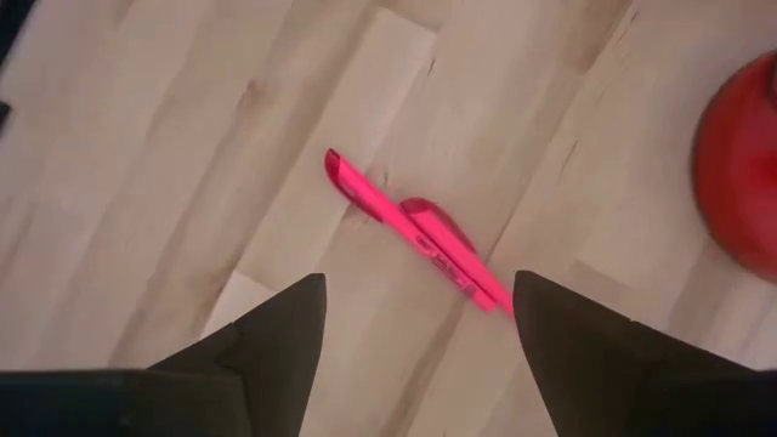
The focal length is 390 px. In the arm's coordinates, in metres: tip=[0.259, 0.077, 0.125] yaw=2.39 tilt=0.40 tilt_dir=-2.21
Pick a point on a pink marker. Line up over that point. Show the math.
Pink marker: at (417, 219)
Going straight down, the gripper lands at: (412, 258)
Error right in the picture ≈ 0.003 m
Error up in the picture ≈ 0.025 m
Picture right, in the arm's axes = (cos(yaw), sin(yaw)) = (cos(2.39), sin(2.39)) = (-0.731, 0.683)
Picture up, in the arm's axes = (-sin(yaw), cos(yaw)) = (-0.683, -0.731)
Move = error right * picture right + error up * picture up = 0.003 * (-0.731, 0.683) + 0.025 * (-0.683, -0.731) = (-0.019, -0.016) m
Target = tip + move = (0.259, 0.077) + (-0.019, -0.016) = (0.240, 0.061) m
Length of the move = sqrt((-0.019)^2 + (-0.016)^2) = 0.025 m
Lined up to begin with (within 0.02 m)? 0.025 >= 0.02, so no
